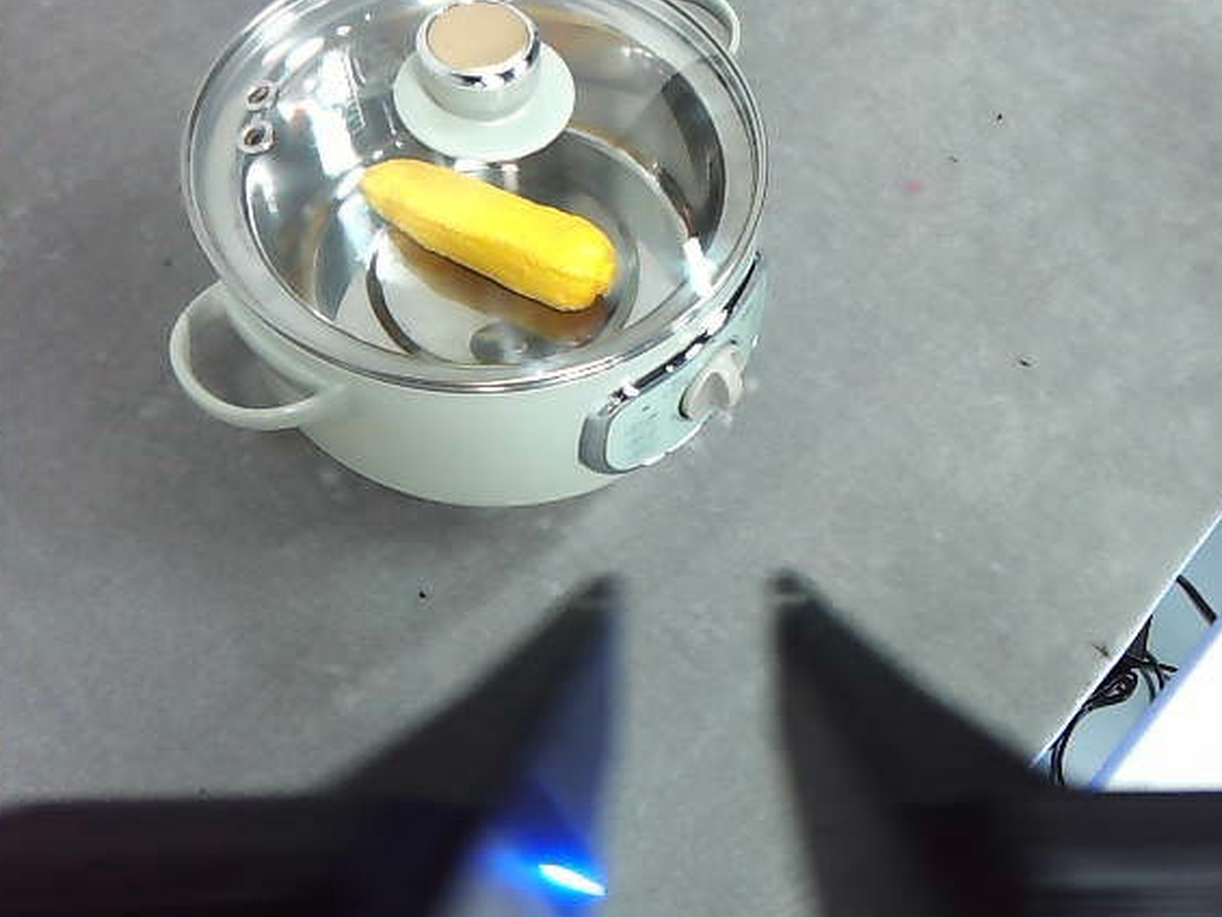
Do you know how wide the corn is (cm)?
Around 4.2 centimetres.
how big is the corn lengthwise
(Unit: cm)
Around 13.1 centimetres.
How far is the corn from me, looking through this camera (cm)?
Around 45.6 centimetres.
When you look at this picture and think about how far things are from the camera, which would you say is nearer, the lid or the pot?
The pot.
